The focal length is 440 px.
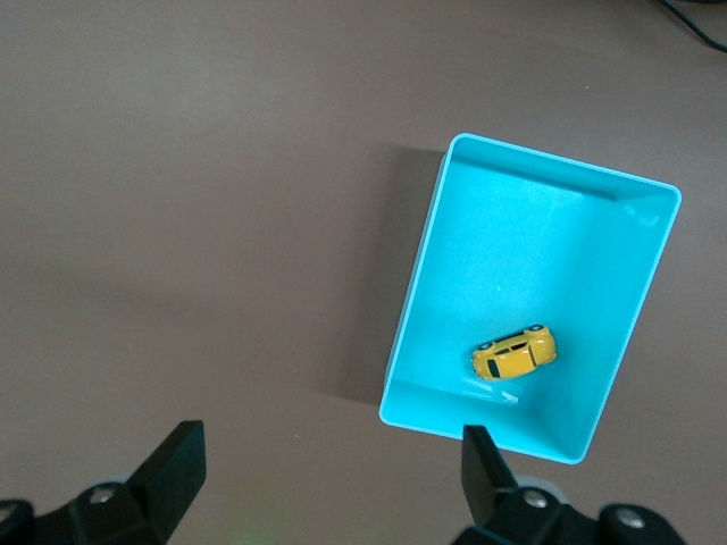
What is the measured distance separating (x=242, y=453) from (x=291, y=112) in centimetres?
46.1

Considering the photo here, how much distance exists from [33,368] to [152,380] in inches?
6.42

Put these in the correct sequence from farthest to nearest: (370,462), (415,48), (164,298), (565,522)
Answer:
(370,462) > (164,298) > (415,48) > (565,522)

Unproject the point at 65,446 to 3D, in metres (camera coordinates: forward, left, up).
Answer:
(0.612, 0.423, -0.243)

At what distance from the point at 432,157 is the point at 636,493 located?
21.80 inches

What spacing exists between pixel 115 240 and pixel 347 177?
308 millimetres

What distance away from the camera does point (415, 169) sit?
543 mm

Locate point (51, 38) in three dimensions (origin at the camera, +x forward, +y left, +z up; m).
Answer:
(0.519, 0.374, 0.281)

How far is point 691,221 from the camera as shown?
55.1 centimetres

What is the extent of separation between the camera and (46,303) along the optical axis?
57.5 centimetres

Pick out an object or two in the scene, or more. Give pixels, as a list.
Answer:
- turquoise bin (415, 309)

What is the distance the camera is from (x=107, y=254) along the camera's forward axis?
56.4cm

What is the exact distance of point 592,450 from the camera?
60.9 cm

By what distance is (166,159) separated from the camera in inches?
21.35

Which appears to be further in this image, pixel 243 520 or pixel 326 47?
pixel 243 520

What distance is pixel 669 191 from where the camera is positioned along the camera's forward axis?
1.420 feet

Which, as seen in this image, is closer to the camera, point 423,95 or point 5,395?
point 423,95

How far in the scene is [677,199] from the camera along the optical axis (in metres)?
0.42
